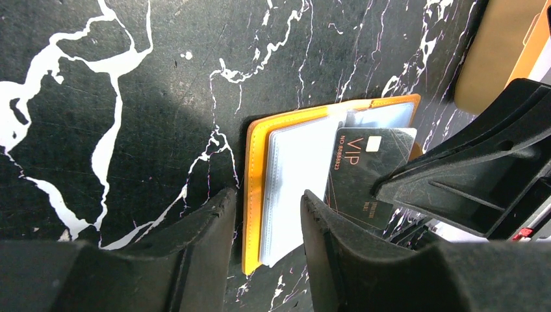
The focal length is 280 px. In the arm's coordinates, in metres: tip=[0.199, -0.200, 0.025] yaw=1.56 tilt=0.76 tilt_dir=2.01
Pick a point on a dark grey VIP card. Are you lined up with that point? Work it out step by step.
Dark grey VIP card: pixel (371, 149)
Where the gripper would land if lowered straight down: (257, 185)
Error right in the image ≈ 0.081 m
Error up in the image ≈ 0.000 m
Image right, in the arm's axes = (cos(yaw), sin(yaw)) = (cos(1.56), sin(1.56)) = (0.011, 1.000)
Image up, in the arm's axes = (-sin(yaw), cos(yaw)) = (-1.000, 0.011)
Move = error right · image right + error up · image up = 0.081 · (0.011, 1.000) + 0.000 · (-1.000, 0.011) = (0.001, 0.081) m
Goal = tip + move = (0.199, -0.200) + (0.001, 0.081) = (0.200, -0.119) m
Distance to move = √(0.001² + 0.081²) = 0.081 m
Lined up (within 0.02 m)? 0.081 ≥ 0.02, so no
